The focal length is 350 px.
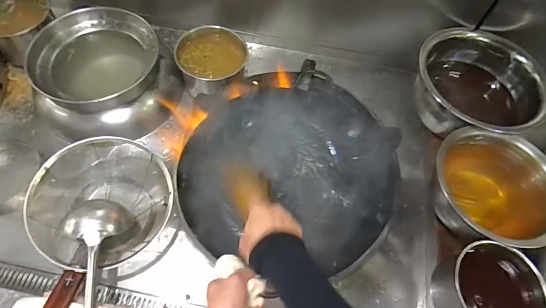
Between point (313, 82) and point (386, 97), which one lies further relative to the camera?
point (386, 97)

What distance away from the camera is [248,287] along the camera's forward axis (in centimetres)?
53.3

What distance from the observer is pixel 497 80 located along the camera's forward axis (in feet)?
2.92

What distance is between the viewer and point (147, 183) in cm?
81.8

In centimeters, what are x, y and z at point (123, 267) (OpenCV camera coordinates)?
(-32.4, 24.7, 75.6)

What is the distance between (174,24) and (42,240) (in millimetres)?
794

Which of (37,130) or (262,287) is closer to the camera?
(262,287)

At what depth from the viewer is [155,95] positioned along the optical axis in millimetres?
921

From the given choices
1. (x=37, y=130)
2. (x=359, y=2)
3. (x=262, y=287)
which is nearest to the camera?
(x=262, y=287)

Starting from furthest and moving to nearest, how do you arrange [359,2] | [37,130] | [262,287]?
[359,2] → [37,130] → [262,287]

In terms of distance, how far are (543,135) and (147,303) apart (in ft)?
3.82

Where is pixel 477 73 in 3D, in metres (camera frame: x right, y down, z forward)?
(0.547, -0.215, 0.933)

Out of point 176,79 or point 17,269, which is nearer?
point 17,269

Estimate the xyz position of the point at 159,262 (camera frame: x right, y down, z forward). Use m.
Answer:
(-0.254, 0.241, 0.777)

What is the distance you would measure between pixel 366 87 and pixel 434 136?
0.25 meters

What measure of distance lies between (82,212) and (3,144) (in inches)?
12.31

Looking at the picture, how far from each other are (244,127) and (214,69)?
8.97 inches

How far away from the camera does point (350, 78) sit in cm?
106.7

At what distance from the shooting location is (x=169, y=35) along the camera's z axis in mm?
1093

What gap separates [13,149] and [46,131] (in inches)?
3.29

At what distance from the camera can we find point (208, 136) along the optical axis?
28.32 inches

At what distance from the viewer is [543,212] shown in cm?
71.8

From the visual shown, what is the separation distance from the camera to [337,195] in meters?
0.77
